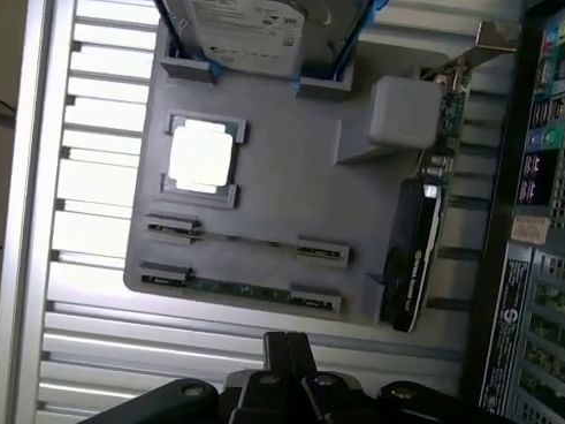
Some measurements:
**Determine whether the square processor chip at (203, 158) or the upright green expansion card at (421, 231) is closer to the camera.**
the upright green expansion card

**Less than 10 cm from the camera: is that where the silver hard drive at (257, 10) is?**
no

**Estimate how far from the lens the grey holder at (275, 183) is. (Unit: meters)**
0.334 m

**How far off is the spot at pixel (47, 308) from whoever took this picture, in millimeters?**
341 mm

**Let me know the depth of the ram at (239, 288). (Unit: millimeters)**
338 mm

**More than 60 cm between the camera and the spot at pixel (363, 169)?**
no

